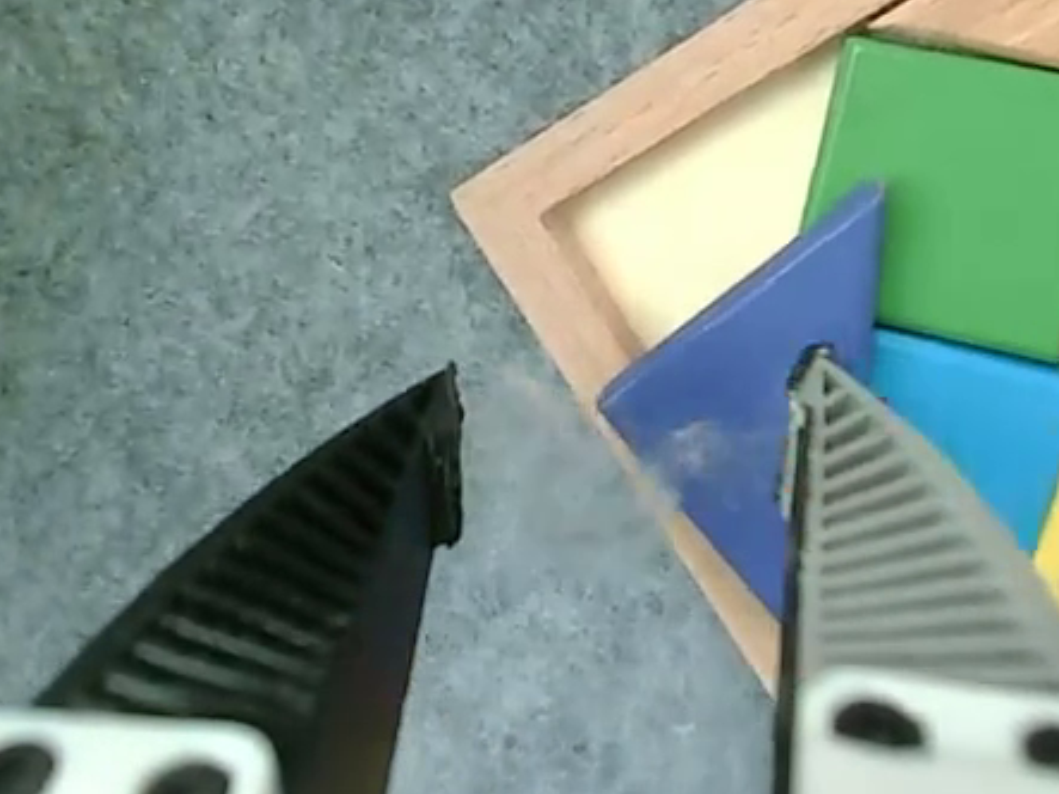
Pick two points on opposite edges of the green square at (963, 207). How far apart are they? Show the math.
True size ≈ 3.4 cm
Endpoints: (935, 332), (996, 62)
Size in the image = √((996 - 935)² + (332 - 62)²) = 277 px
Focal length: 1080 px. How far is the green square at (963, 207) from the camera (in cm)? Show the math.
Distance from the camera = focal length · true size / size in the image = 1080 · 3.4 / 277 = 13.3 cm
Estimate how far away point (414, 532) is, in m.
0.115
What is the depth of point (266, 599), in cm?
9.2
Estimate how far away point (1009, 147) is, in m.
0.132
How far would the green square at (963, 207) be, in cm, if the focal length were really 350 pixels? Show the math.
Distance from the camera = focal length · true size / size in the image = 350 · 3.4 / 277 = 4.3 cm
